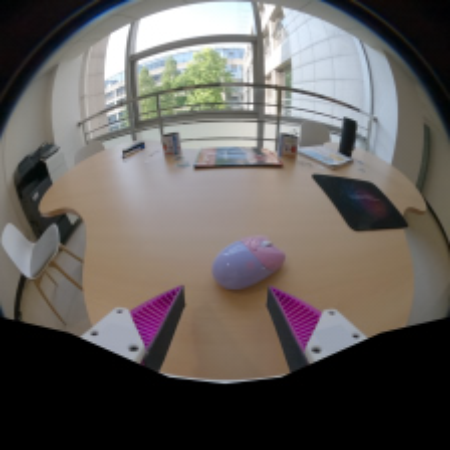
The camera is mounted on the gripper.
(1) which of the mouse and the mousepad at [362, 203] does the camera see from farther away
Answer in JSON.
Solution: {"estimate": "mousepad"}
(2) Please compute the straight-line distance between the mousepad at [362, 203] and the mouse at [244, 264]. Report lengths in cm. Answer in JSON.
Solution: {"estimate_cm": 38.8}
